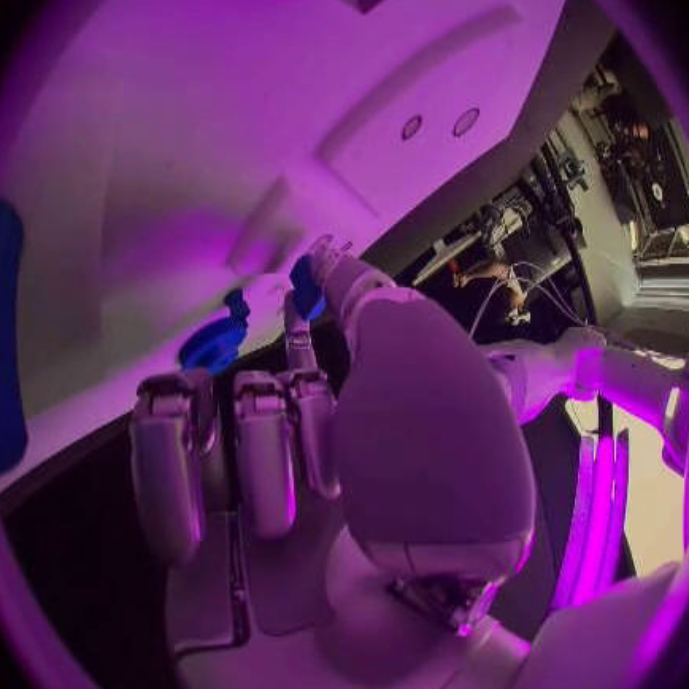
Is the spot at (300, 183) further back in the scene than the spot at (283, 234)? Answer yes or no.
no
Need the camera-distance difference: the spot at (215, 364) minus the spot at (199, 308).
45 millimeters
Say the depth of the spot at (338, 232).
149 millimeters
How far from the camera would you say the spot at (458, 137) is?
110 millimeters
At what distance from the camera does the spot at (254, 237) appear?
95 millimeters
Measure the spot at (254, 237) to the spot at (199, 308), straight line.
59 millimeters
